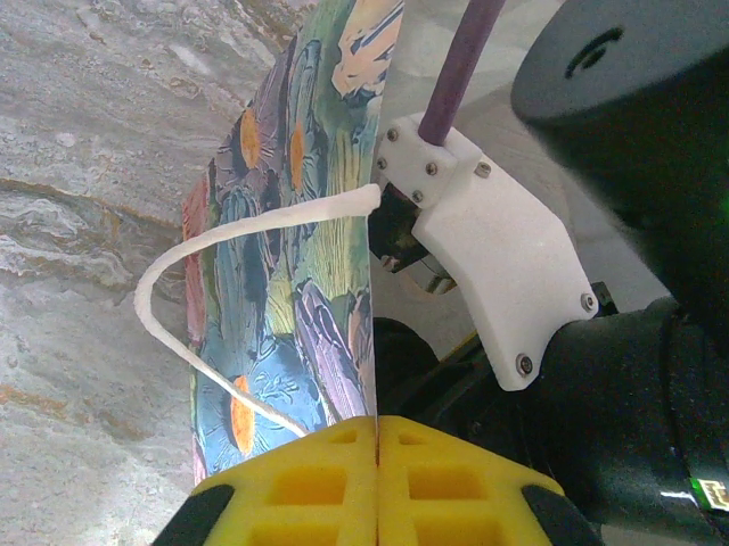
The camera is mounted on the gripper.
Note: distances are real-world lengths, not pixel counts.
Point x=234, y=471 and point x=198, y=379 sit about 9.8 inches from each other.
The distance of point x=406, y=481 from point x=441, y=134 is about 3.6 inches.
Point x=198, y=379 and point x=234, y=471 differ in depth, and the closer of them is point x=234, y=471.
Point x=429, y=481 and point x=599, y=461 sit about 2.4 inches from each other.
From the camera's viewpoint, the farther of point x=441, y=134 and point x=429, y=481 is point x=441, y=134.
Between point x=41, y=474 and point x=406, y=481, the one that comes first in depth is point x=406, y=481.
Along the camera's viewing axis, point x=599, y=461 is 4.2 inches out.
